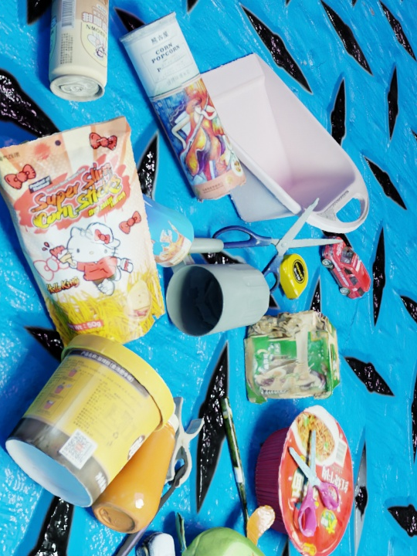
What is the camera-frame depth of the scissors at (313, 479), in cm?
90.0
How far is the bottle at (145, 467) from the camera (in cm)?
72.7
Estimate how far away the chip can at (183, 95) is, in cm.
84.8
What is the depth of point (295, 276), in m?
1.014
